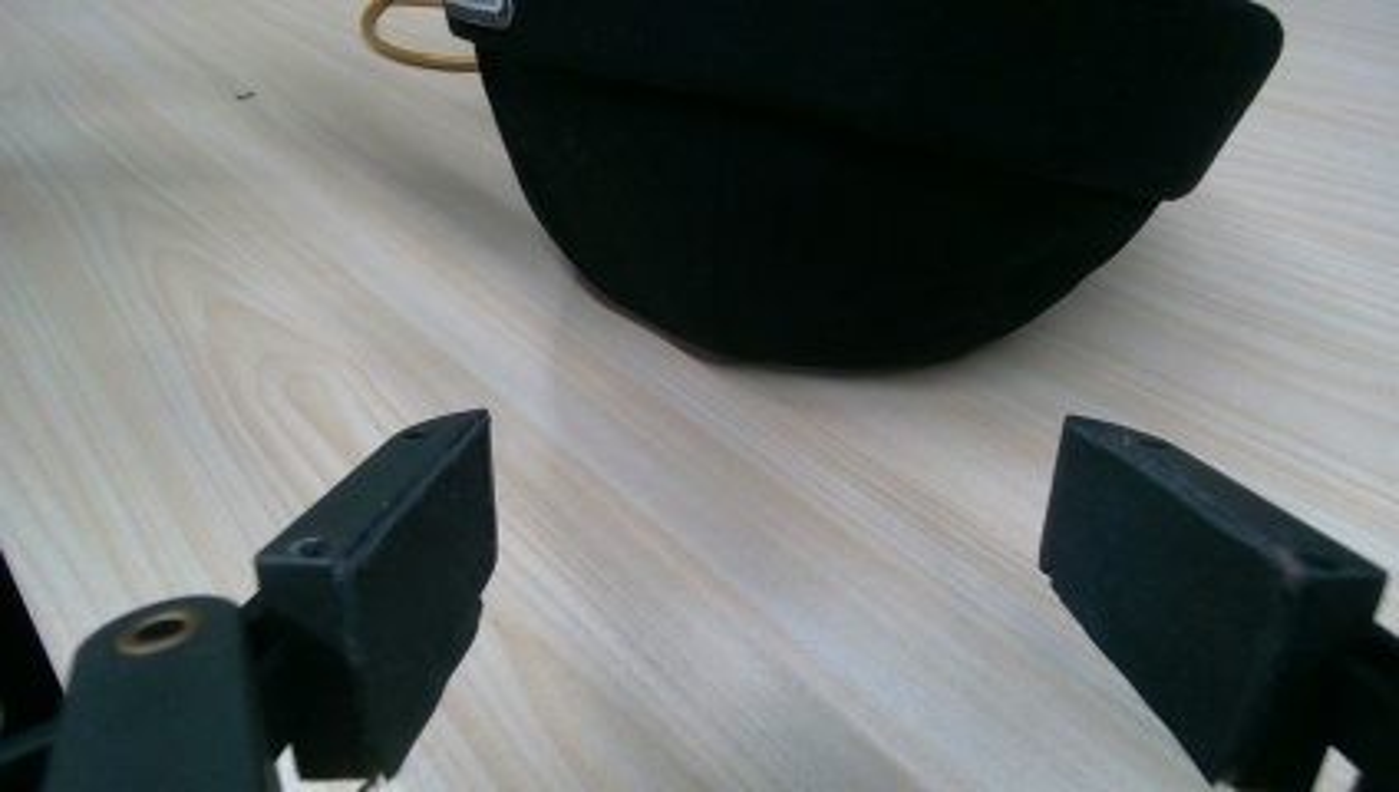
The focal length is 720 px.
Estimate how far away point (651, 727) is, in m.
0.134
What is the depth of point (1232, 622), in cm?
6.8
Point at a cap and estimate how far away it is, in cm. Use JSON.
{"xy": [859, 183], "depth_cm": 14.1}
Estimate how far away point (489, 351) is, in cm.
20.5
